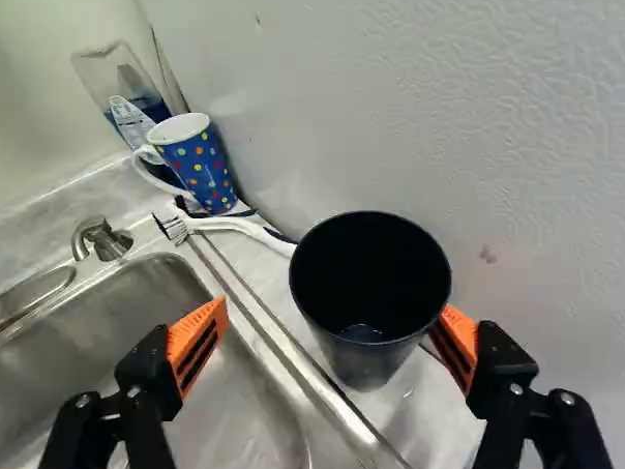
(1) Camera distance of the dotted blue mug at (x=195, y=168)? Reply in plain English.
Solution: 0.370 meters from the camera.
(2) Which one is closer up, point (x=392, y=130) or the white brush at (x=230, y=225)? Reply in plain English.
Solution: The closer one is point (x=392, y=130).
(3) Under 0.06 meters from the camera, point (x=373, y=27)?
Solution: no
(4) Which of these two is further from the camera: point (x=244, y=340), point (x=457, y=328)? Reply in plain English.
Solution: Point (x=244, y=340) is deeper.
(5) Which one is farther, camera-wise: point (x=397, y=382) or point (x=592, y=263)? Reply in plain English.
Solution: Point (x=397, y=382) lies farther out.
(6) I want to know how far point (x=329, y=134) is from the camera. Reply in plain English.
Solution: Around 0.190 meters.
